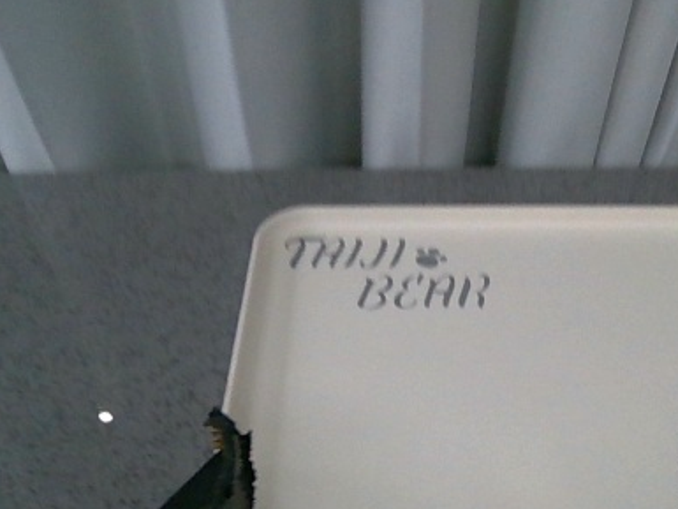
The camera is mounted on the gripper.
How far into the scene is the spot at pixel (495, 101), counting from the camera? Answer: 53.6 cm
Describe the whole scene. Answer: A cream, round-cornered object with grey lettering and a small paw print rests on a speckled dark grey surface. Pale grey-blue folds of curtain hang behind it. A dark, ragged-edged tip pokes in at the bottom, and a small white spot lies to its left.
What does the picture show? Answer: A cream tray-like object with rounded corners and the words "TAIJI BEAR" lies on a speckled grey surface in front of pale curtains.
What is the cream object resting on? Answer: It is resting on a speckled grey surface.
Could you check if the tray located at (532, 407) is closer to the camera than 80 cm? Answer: yes
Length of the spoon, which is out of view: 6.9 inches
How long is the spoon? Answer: The spoon is 6.9 inches long.
